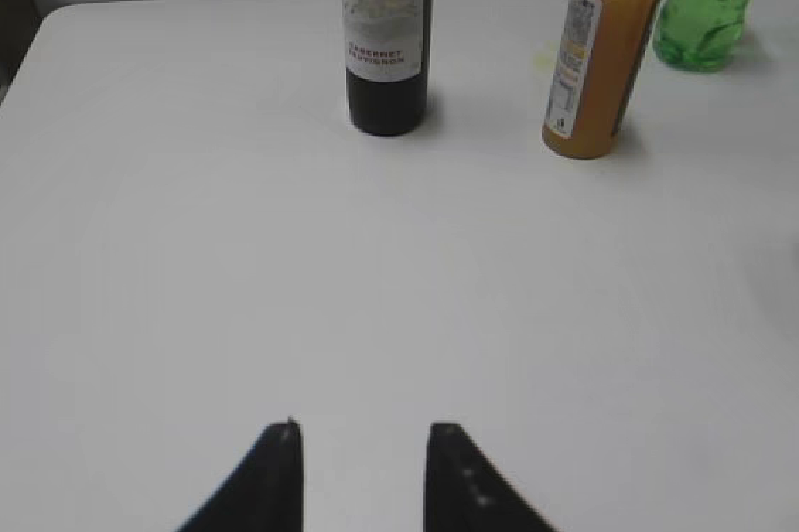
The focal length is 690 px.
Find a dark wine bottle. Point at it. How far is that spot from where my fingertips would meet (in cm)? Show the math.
Where the fingertips would meet: pixel (363, 478), depth ≈ 12.0 cm
Dark wine bottle: pixel (385, 3), depth ≈ 43.4 cm
Ahead = object depth - fingertip depth = 43.4 - 12.0 = 31.4 cm
Right of the fingertips ≈ 1.9 cm
Down from the fingertips ≈ -21.1 cm
Total distance = √(ahead² + right² + down²) = √(31.4² + 1.9² + (-21.1)²) = 37.9 cm
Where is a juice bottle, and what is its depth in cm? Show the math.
Location: (611, 3)
Edge pixels: (560, 52), (637, 68)
Span in pixels = √((637 - 560)² + (68 - 52)²) = 79 px
Real span ≈ 4.9 cm
Distance = focal length × real span / span in pixels = 690 × 4.9 / 79 = 42.8 cm
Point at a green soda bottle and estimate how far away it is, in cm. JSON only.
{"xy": [703, 17], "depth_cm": 51.4}
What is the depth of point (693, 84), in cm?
53.7
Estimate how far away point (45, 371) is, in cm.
41.3
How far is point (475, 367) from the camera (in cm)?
39.2
